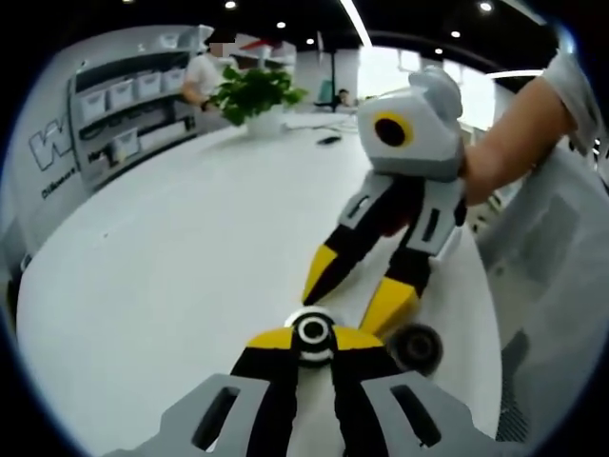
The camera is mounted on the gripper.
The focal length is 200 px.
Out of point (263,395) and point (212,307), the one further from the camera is point (212,307).
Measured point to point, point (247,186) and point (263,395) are 34 centimeters apart.
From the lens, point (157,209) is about 30 centimeters away.
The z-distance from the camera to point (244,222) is 25 centimeters.
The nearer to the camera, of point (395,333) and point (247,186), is point (395,333).
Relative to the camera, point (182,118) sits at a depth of 199 centimeters.
